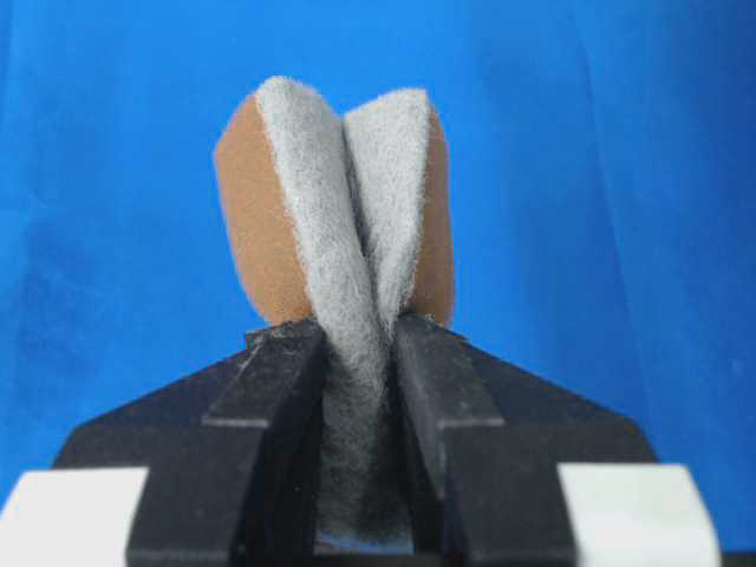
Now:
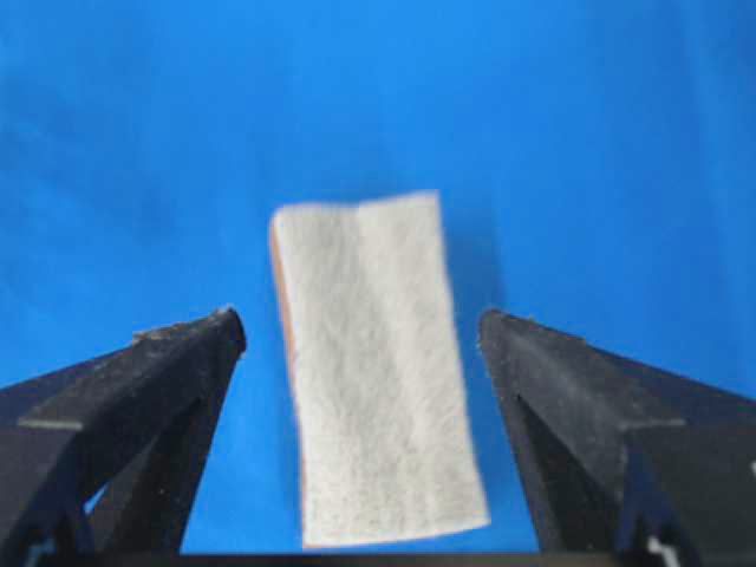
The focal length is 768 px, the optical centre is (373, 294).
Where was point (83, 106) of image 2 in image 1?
[93, 249]
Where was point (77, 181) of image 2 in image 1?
[82, 314]
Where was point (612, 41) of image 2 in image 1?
[552, 211]
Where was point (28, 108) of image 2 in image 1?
[45, 249]
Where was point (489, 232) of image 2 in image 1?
hidden
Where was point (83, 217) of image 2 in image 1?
[85, 347]
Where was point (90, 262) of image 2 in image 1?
[89, 387]
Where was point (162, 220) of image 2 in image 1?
[156, 351]
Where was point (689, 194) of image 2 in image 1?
[618, 343]
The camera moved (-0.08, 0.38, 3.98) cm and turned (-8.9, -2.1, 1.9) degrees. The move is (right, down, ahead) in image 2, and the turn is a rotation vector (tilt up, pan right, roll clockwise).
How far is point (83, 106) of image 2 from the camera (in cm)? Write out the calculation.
In image 1: (93, 249)
Lens distortion: small
With the camera's turn undone = (93, 249) rotated by (8.9, 2.1, -1.9) degrees = (116, 138)
Disparity in x = 116 - 83 = 33 px
Pixels from centre = 116 - 373 = -257 px
Depth = (focal length × move right - pixels from centre × move ahead) / disparity = (768 × (-0.08) - (-257) × 3.98) / 33 = (-61.44 - (-1022.86)) / 33 = 961.42 / 33 = 29.1 cm
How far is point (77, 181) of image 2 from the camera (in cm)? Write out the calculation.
In image 1: (82, 314)
Lens distortion: small
With the camera's turn undone = (82, 314) rotated by (8.9, 2.1, -1.9) degrees = (111, 204)
Disparity in x = 111 - 77 = 34 px
Pixels from centre = 111 - 373 = -262 px
Depth = (focal length × move right - pixels from centre × move ahead) / disparity = (768 × (-0.08) - (-262) × 3.98) / 34 = (-61.44 - (-1042.76)) / 34 = 981.32 / 34 = 28.9 cm
